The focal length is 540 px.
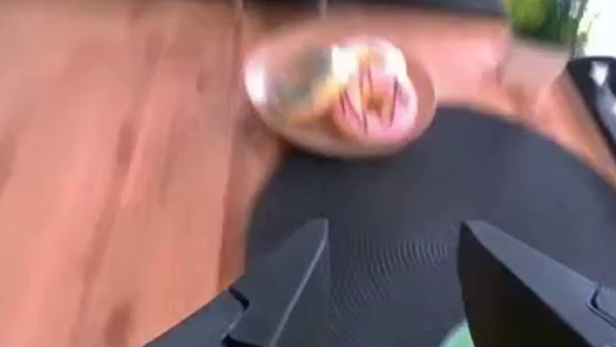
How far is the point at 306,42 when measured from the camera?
23.48 inches

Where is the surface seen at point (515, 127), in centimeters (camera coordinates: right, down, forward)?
(22.5, -5.0, 56.4)

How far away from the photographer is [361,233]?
461 millimetres

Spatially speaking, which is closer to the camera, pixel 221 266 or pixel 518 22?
pixel 221 266

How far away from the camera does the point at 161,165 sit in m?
0.496

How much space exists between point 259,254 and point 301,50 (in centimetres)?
24.9

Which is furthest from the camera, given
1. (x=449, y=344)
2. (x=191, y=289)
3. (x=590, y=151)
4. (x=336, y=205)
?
(x=590, y=151)

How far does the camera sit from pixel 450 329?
1.341ft

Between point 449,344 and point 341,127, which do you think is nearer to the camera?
point 449,344

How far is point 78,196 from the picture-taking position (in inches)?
18.43

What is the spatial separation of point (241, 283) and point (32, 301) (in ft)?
1.264

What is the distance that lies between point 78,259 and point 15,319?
0.187 ft

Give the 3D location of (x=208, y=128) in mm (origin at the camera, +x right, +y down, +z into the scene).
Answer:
(-96, -44, 531)

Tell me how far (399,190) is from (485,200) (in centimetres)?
8.2

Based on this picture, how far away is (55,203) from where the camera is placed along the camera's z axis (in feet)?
1.514

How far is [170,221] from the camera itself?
1.505 ft

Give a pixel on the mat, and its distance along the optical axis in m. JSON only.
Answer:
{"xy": [391, 284], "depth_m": 0.430}

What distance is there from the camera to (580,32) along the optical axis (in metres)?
0.545
